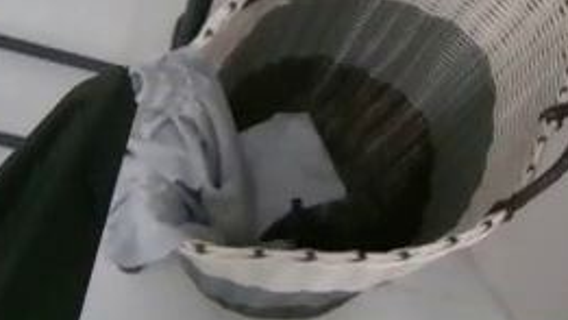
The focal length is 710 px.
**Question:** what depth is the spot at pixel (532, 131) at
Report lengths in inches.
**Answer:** 26.8 in

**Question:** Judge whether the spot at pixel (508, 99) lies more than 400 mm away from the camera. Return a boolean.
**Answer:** True

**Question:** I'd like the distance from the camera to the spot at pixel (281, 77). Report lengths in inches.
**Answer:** 39.0 in

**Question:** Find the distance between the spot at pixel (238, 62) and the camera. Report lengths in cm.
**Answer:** 83.7 cm

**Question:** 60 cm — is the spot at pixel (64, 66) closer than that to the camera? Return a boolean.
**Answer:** False

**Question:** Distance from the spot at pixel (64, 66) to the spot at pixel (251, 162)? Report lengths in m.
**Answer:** 0.304 m

